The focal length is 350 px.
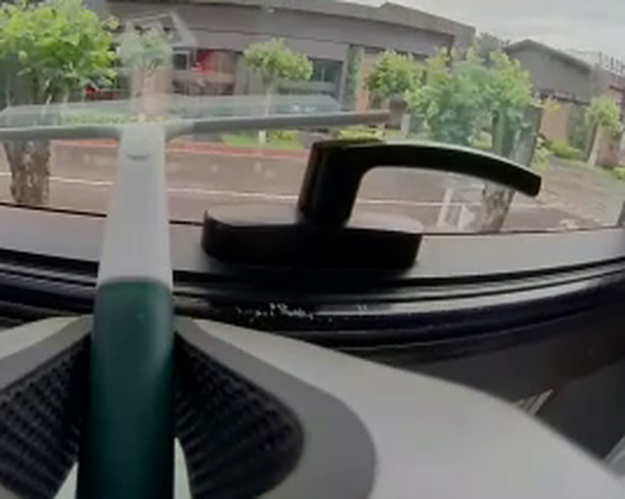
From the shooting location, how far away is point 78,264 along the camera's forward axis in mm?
140

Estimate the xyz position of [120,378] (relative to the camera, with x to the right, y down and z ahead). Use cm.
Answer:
(-4.6, 3.7, 8.5)

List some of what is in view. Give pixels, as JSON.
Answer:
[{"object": "black window handle", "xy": [341, 199]}]

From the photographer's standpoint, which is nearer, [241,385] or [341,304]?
[241,385]

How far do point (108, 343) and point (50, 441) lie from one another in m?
0.030

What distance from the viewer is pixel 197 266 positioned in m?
0.167

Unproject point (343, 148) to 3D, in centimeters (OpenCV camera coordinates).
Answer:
(1.7, -4.7, 17.4)

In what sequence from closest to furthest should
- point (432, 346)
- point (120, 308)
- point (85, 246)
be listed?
point (120, 308) < point (85, 246) < point (432, 346)

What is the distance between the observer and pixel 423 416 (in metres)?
0.075

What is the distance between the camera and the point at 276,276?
181 mm

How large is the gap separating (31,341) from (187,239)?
0.116 metres

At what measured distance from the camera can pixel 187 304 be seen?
15.8 cm

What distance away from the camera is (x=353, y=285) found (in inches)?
7.62

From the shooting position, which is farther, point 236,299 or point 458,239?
point 458,239

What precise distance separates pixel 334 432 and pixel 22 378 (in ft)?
0.208

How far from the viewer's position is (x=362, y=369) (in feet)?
0.300

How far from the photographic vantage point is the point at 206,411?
0.092 metres
